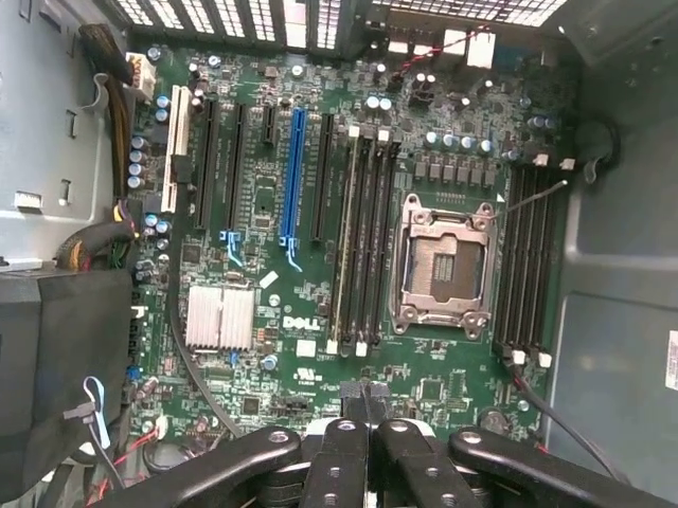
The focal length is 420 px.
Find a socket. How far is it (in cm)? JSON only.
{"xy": [444, 265], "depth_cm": 30.4}
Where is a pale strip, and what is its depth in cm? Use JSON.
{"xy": [341, 249], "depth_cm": 29.7}
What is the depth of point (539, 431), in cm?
31.4
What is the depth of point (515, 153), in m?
0.30
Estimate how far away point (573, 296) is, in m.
0.30
